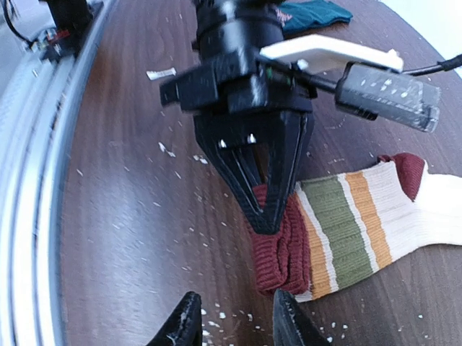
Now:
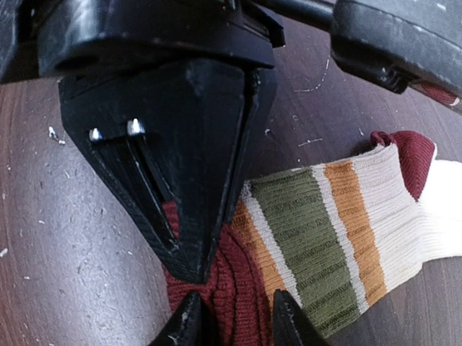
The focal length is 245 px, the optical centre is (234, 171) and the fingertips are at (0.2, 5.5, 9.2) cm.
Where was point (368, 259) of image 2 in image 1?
[376, 235]
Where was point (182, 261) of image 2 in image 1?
[265, 217]
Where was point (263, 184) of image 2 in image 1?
[308, 183]
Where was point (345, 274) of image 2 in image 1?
[360, 242]
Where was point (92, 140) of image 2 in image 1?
[220, 146]
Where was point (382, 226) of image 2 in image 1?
[386, 215]
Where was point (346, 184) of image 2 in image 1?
[359, 185]
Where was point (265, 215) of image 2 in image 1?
[309, 202]
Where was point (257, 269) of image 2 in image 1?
[306, 229]
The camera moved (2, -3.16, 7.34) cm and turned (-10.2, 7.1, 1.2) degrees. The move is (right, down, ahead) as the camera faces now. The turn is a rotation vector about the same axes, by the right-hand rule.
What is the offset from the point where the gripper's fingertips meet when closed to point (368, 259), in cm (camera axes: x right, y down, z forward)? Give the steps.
In image 1: (376, 235)
Lens distortion: noticeable, but triangulation still works here
With the camera's turn undone = (376, 235) rotated by (10.2, -7.1, -1.2) degrees = (335, 185)
Parallax in y = 185 - 259 = -74 px
Pixels from centre = 185 - 171 = 14 px
Depth = (focal length * move down - pixels from centre * move ahead) / parallax = (245 * (-3.16) - 14 * 7.34) / (-74) = (-774.2 - 102.76) / (-74) = -876.96 / (-74) = 11.9 cm
Right of the camera: about 7.6 cm
Down from the camera: about 5.0 cm
Offset = (right, down, depth) - fingertips = (7.6, 5.0, 11.9) - (0.2, 5.5, 9.2) = (7.4, -0.5, 2.7) cm
Is that point where the fingertips would close? no
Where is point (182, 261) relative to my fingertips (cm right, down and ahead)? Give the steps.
In image 1: (265, 217)
Lens distortion: small
With the camera's turn undone = (265, 217) rotated by (10.2, -7.1, -1.2) degrees = (235, 172)
Parallax in y = 172 - 261 = -89 px
Pixels from centre = 172 - 171 = 1 px
Depth = (focal length * move down - pixels from centre * move ahead) / parallax = (245 * (-3.16) - 1 * 7.34) / (-89) = (-774.2 - 7.34) / (-89) = -781.54 / (-89) = 8.8 cm
Right of the camera: about -2.0 cm
Down from the camera: about 3.4 cm
Offset = (right, down, depth) - fingertips = (-2.0, 3.4, 8.8) - (0.2, 5.5, 9.2) = (-2.2, -2.1, -0.4) cm
Is that point where the fingertips would close? no
